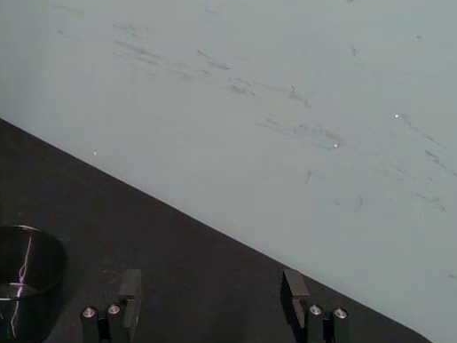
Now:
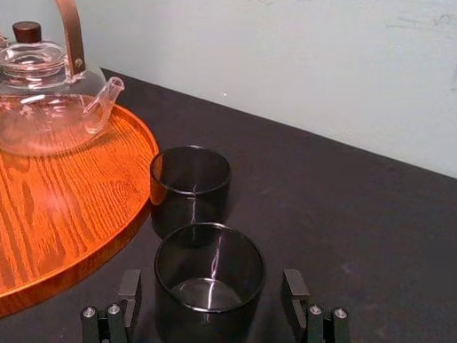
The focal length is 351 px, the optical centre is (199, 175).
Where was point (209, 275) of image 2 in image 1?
out of view
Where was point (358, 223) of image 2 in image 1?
[207, 324]
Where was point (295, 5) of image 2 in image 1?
[176, 83]
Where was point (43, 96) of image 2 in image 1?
out of view
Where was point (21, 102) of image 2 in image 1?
out of view
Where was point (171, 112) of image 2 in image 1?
[27, 165]
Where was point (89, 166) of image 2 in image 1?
out of view
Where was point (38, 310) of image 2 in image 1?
out of view
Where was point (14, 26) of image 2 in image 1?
out of view
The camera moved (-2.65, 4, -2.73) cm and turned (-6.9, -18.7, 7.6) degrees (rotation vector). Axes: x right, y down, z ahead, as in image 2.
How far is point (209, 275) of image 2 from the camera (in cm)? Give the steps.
In image 1: out of view, so can't triangulate
Depth by eye ≈ 25.7 cm
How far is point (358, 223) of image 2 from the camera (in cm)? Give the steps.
In image 1: (207, 324)
Lens distortion: small
Corrected for the turn = (207, 324) rotated by (6.9, 18.7, -7.6) degrees = (342, 275)
Shift in y = 275 - 223 = 52 px
Pixels from centre = 275 - 175 = 100 px
Depth = (focal length × move down - pixels from centre × move ahead) / shift = (351 × 4 - 100 × (-2.73)) / 52 = (1404 - (-273)) / 52 = 1677 / 52 = 32.2 cm
